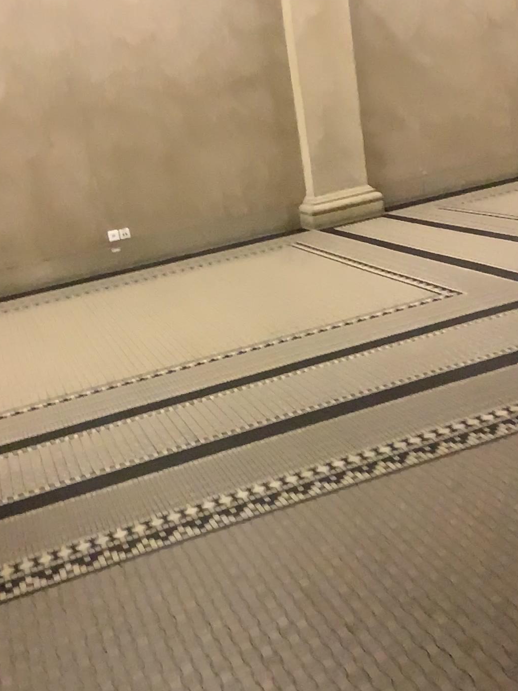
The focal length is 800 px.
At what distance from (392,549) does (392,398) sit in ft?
3.73

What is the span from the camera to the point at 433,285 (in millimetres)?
4797

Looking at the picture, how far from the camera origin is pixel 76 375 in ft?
14.1

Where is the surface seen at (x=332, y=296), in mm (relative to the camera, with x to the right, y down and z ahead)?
(451, -301, 4955)

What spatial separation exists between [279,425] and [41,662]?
4.88 ft

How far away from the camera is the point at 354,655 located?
199 cm

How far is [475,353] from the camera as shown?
12.4 feet

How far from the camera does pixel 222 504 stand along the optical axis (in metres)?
2.74

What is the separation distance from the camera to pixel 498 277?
186 inches

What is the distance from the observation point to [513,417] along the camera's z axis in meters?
3.10

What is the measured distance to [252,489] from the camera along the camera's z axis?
281 cm

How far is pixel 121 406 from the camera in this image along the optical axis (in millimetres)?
3844

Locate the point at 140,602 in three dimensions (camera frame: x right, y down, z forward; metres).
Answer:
(-0.34, 0.74, 2.33)

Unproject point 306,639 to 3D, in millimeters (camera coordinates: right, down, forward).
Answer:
(118, 747, 2067)

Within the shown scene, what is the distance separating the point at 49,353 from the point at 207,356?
108 cm
